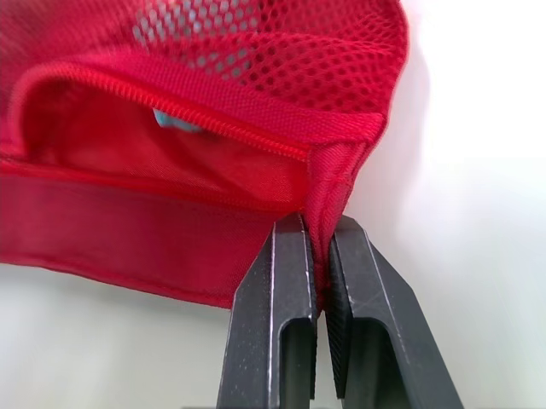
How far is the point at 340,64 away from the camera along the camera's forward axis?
0.10 meters

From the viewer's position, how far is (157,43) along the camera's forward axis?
0.11m

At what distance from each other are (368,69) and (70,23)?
0.381 ft

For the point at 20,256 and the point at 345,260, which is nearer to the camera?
the point at 345,260

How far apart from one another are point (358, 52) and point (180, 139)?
6.5cm

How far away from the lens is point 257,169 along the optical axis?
0.11m

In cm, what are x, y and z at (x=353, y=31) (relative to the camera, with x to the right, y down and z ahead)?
(2.8, -6.1, 11.7)

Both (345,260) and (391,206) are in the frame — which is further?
(391,206)

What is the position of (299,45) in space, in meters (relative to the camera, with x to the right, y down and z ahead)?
(0.008, -0.048, 0.102)

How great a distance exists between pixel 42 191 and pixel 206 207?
0.06 meters

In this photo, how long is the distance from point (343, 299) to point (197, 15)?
105 mm

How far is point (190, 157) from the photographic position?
4.51 inches

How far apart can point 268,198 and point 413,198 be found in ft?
0.16

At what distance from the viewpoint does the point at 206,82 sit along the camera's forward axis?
0.10 m

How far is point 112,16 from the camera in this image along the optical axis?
0.12 m

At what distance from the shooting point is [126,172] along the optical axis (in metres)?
0.12

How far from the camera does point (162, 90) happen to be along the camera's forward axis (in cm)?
9.1

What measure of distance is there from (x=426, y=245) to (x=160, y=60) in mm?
97

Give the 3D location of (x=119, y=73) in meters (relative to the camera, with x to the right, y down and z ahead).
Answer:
(-0.043, -0.036, 0.092)

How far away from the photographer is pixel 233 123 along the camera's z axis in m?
0.09

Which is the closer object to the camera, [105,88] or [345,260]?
[345,260]
